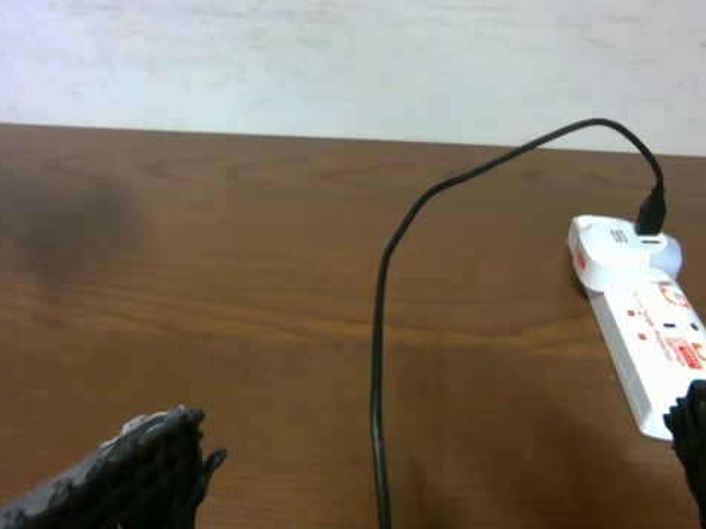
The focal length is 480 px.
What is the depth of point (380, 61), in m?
0.547
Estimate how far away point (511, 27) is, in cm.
52.0
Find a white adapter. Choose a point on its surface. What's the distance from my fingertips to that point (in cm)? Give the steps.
Where the fingertips would meet: pixel (421, 440), depth ≈ 9.5 cm
White adapter: pixel (660, 345), depth ≈ 28.5 cm
Forward = object depth − fingertip depth = 28.5 − 9.5 = 19.0 cm
Right of the fingertips ≈ 14.2 cm
Down from the fingertips ≈ 1.4 cm
Distance = √(forward² + right² + down²) = √(19.0² + 14.2² + 1.4²) = 23.8 cm
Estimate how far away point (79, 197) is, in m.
0.469
